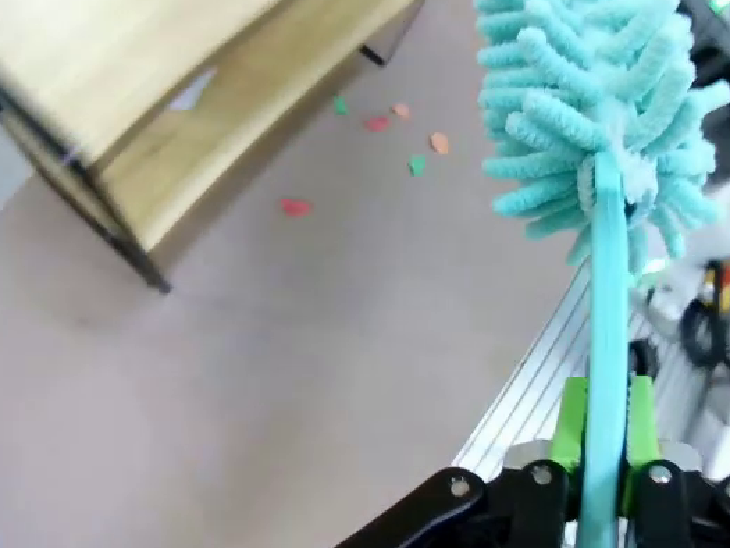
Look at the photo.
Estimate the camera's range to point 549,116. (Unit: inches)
5.5 inches
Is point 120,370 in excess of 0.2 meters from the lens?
yes
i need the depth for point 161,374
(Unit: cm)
49.0 centimeters
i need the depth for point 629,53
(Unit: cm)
14.5 centimeters
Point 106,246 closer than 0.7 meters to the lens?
yes
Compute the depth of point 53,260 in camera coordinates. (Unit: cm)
45.6 centimeters
